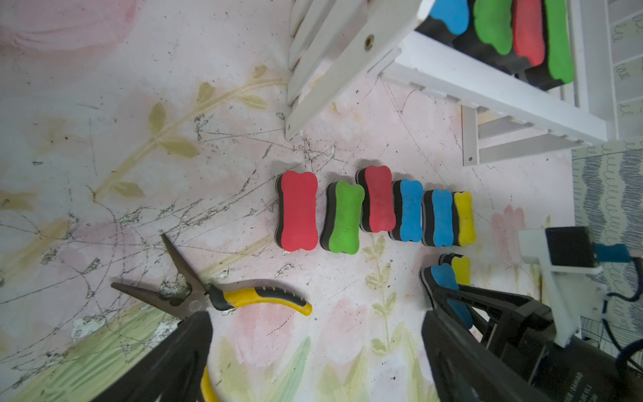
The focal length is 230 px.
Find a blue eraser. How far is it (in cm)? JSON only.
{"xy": [443, 272], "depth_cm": 28.5}
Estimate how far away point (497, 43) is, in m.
0.132
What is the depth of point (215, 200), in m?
0.205
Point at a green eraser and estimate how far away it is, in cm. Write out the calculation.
Location: (345, 196)
Edges: (326, 215), (360, 219)
Apparent size = √((360 − 326)² + (219 − 215)²) = 34 px
Physical size ≈ 3.7 cm
Distance = focal length × physical size / apparent size = 230 × 3.7 / 34 = 25.0 cm
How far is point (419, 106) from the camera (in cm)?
32.0
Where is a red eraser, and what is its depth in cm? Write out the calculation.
Location: (295, 236)
Edges: (296, 173), (296, 249)
Apparent size = 249 − 173 = 76 px
Physical size ≈ 6.8 cm
Distance = focal length × physical size / apparent size = 230 × 6.8 / 76 = 20.6 cm
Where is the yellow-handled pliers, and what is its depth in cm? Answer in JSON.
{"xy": [224, 300], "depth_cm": 19.0}
